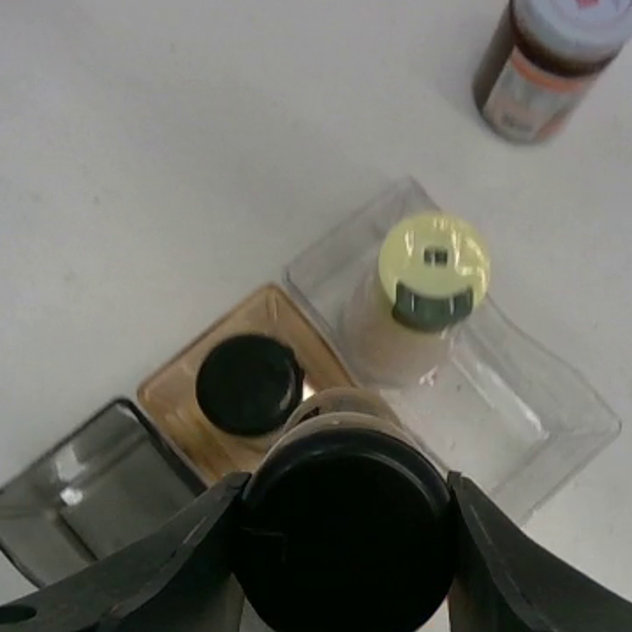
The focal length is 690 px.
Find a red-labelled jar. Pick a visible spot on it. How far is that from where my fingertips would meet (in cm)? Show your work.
Where the fingertips would meet: at (349, 490), depth ≈ 14.9 cm
Red-labelled jar: at (564, 29), depth ≈ 30.6 cm
Forward = object depth - fingertip depth = 30.6 - 14.9 = 15.7 cm
Right of the fingertips ≈ 8.9 cm
Down from the fingertips ≈ -18.9 cm
Straight-line distance = sqrt(forward^2 + right^2 + down^2) = sqrt(15.7^2 + 8.9^2 + (-18.9)^2) = 26.1 cm
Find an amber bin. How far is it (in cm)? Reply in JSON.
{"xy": [266, 314], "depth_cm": 31.1}
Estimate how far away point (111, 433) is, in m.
0.342
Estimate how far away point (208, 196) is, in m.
0.366
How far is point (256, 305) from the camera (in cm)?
31.2
